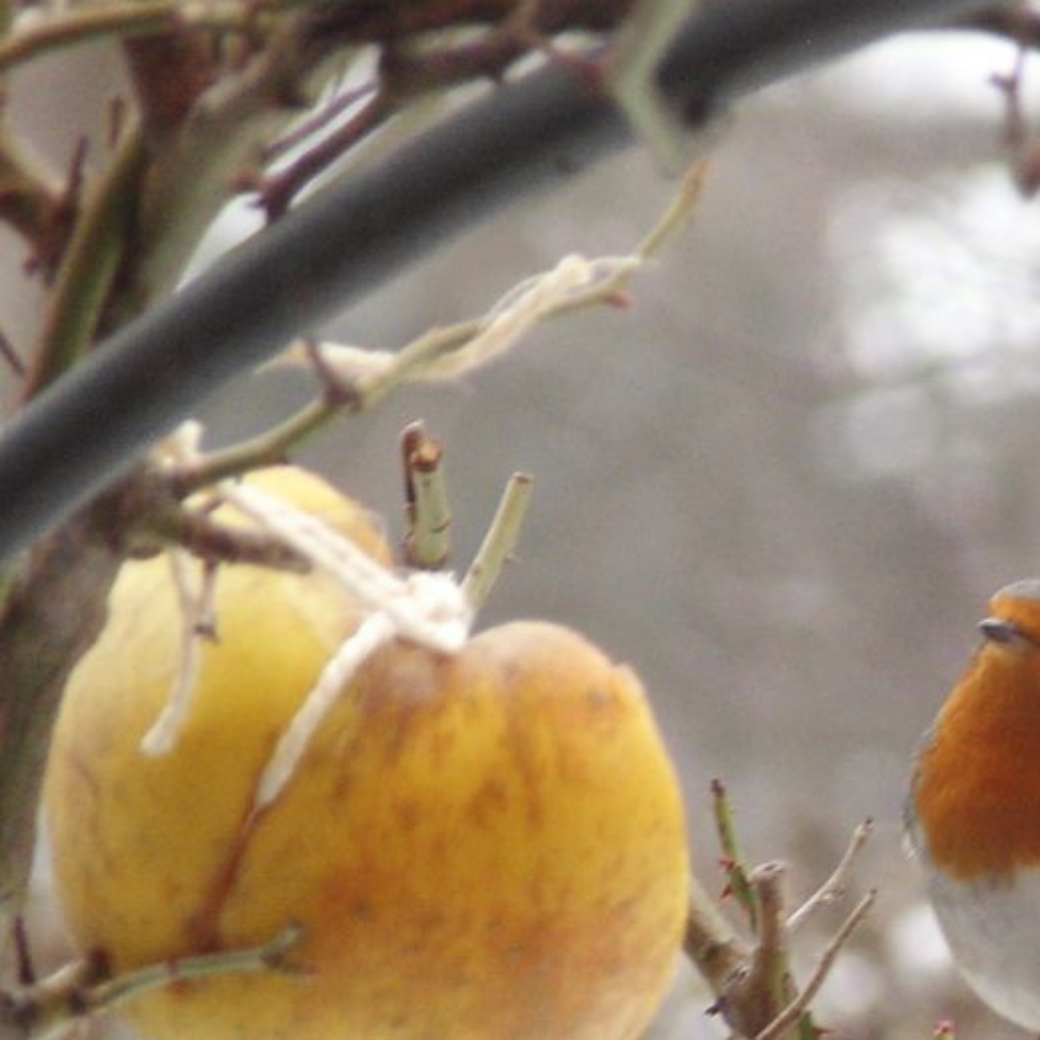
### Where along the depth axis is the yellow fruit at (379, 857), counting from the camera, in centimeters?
43.0 cm

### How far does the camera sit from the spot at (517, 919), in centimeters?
43.4 cm

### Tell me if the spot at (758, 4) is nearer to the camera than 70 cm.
yes

